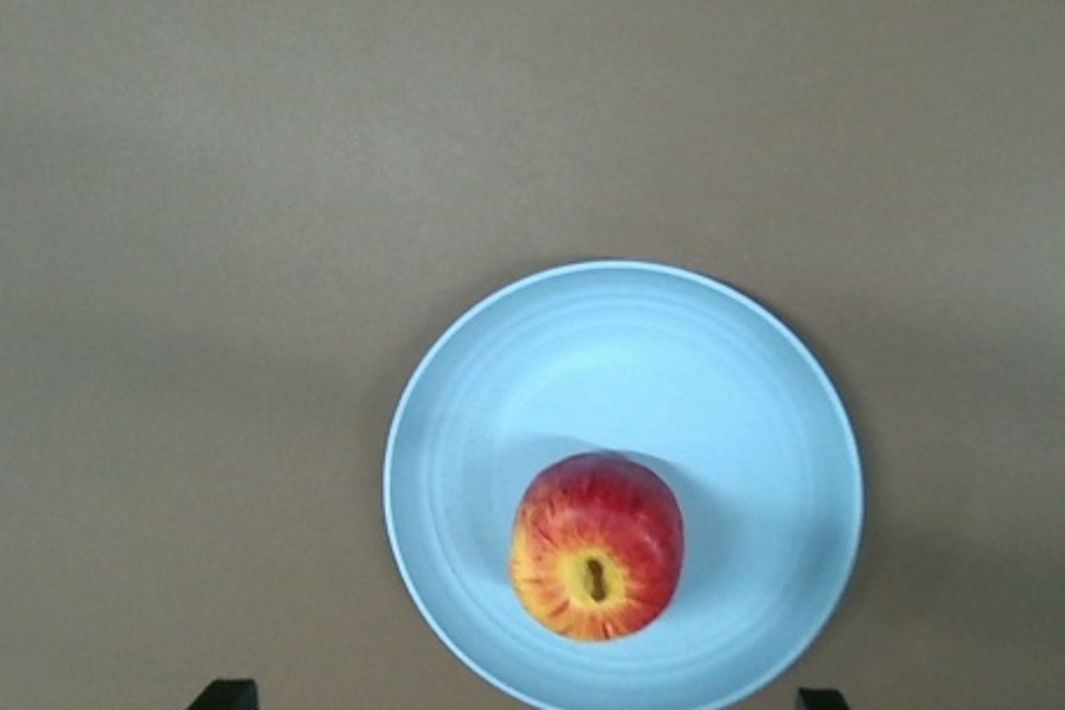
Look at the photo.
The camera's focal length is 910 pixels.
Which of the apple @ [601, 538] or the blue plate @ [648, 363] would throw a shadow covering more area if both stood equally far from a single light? the blue plate
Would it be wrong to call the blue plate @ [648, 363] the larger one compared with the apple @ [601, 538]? no
